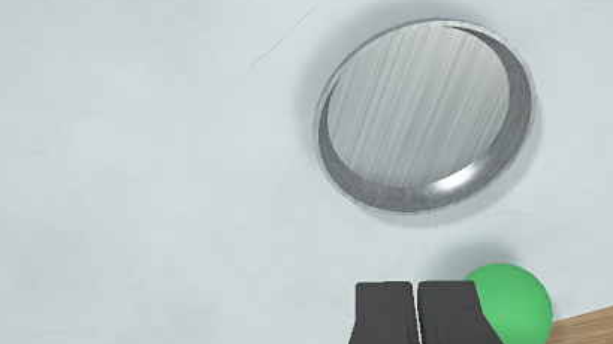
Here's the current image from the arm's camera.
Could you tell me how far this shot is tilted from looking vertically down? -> around 37 deg
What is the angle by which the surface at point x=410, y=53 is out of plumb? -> around 90 deg
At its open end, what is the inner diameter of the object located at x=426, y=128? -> around 0.07 meters
